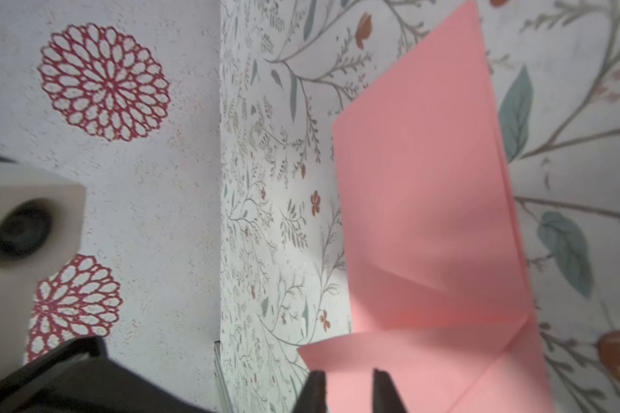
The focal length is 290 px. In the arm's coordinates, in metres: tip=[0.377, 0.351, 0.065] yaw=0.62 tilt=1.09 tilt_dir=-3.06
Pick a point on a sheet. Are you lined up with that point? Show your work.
Sheet: at (422, 206)
Where the gripper would land, going straight down: (439, 355)
Offset right in the picture: about -0.008 m
Offset up in the picture: about 0.059 m
Picture right, in the arm's axes = (cos(yaw), sin(yaw)) = (cos(0.62), sin(0.62)) = (0.814, 0.581)
Picture up, in the arm's axes = (-sin(yaw), cos(yaw)) = (-0.581, 0.814)
Move = offset right * picture right + offset up * picture up = -0.008 * (0.814, 0.581) + 0.059 * (-0.581, 0.814) = (-0.041, 0.043) m
New position = tip + move = (0.377, 0.351) + (-0.041, 0.043) = (0.336, 0.394) m
Length of the move = sqrt((-0.041)^2 + 0.043^2) = 0.059 m
Lined up (within 0.02 m)? 0.059 >= 0.02, so no
